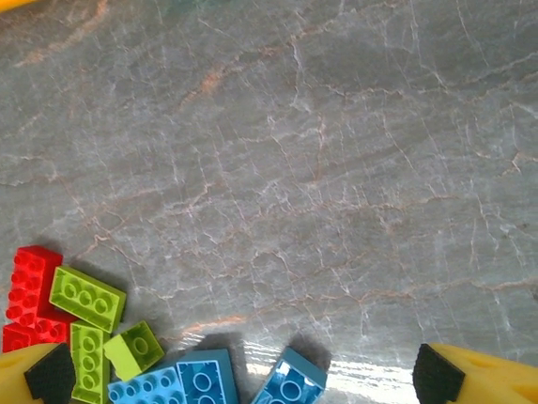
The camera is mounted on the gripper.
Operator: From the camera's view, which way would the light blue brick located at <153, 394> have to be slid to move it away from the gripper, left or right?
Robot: left
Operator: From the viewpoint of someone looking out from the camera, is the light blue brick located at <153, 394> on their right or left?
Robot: left
